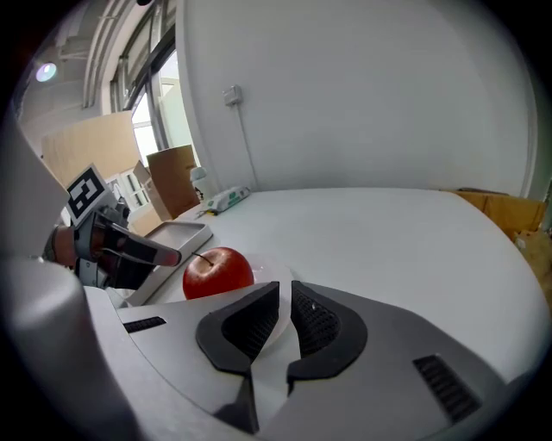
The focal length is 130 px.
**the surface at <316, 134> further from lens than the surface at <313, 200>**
Yes

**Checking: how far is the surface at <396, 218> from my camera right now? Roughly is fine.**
About 9 in

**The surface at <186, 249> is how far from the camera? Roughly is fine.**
About 10 in

